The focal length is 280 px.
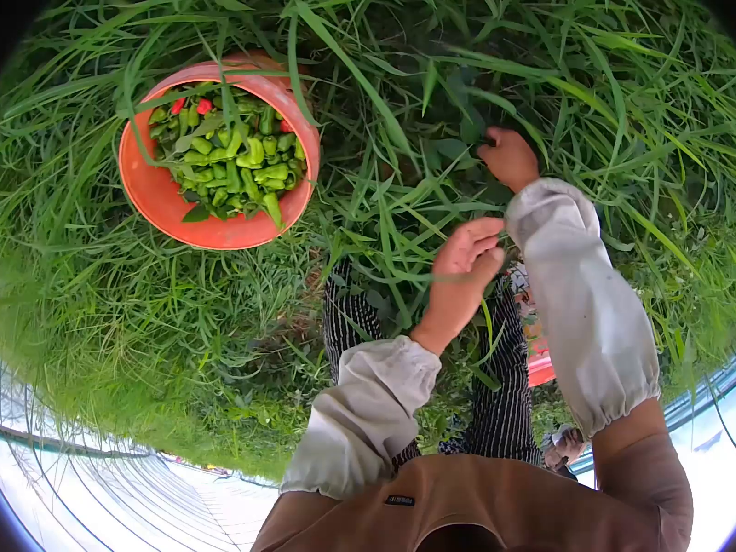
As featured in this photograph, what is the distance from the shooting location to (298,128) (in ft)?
1.02

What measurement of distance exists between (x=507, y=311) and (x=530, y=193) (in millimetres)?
418

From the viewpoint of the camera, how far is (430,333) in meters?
0.31

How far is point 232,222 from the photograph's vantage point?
1.541ft

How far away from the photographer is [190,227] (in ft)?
1.40

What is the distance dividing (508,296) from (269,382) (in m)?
0.91

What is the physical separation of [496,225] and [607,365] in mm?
202

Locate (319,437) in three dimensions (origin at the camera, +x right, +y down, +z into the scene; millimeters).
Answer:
(-62, 200, 309)

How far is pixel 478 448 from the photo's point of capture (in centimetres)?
44.9

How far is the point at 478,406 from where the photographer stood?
0.51m

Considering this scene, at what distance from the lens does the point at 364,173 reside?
15.29 inches

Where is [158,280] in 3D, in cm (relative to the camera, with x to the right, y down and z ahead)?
(-53.0, 0.6, 57.5)

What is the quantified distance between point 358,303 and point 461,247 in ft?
0.91

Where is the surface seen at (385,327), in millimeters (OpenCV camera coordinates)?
(36, 106, 576)

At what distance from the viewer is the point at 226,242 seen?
0.45 m

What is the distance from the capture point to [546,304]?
27.1 centimetres

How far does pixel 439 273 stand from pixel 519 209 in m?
0.12

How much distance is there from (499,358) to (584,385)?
0.37 metres
